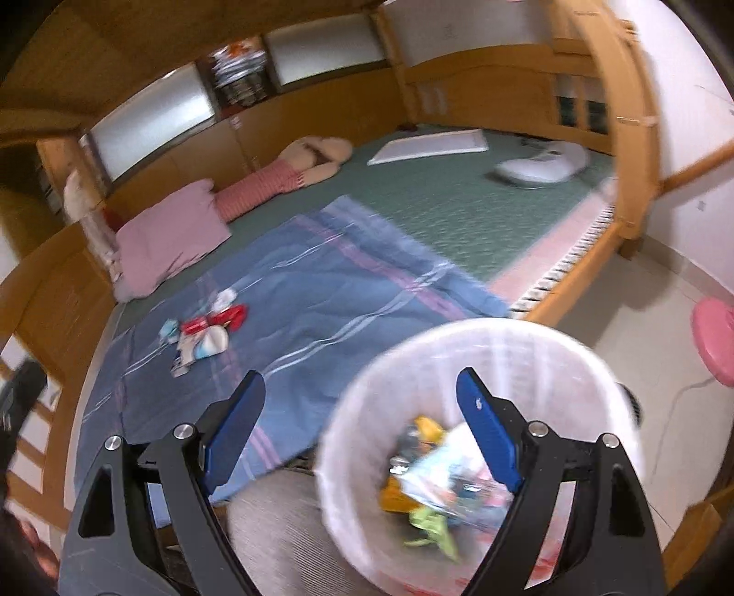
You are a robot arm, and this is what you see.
### How far does the blue striped blanket at (320, 312) sit from the spot at pixel (410, 114)?
Roughly 167.5 cm.

### How far does the spot at pixel (186, 430) sit from the thin plastic bag at (367, 412)?
Roughly 22.2 cm.

### How far does the spot at pixel (534, 101) sit from the spot at pixel (359, 236)?
Roughly 100.2 cm.

### How far does the spot at pixel (448, 105) sit from the spot at pixel (323, 114)?
Roughly 71.0 cm.

### How far does the camera sit from the thin plastic bag at (367, 412)?
Roughly 26.7 cm.

### Work out whether the spot at pixel (410, 114) or the blue striped blanket at (320, 312) is the more distant one.
The spot at pixel (410, 114).

### Give the depth of the spot at pixel (359, 236) relative to the camera.
Roughly 64.0 cm.

### Is the spot at pixel (186, 430) more in the foreground than the spot at pixel (323, 114)? (Y/N)
Y.

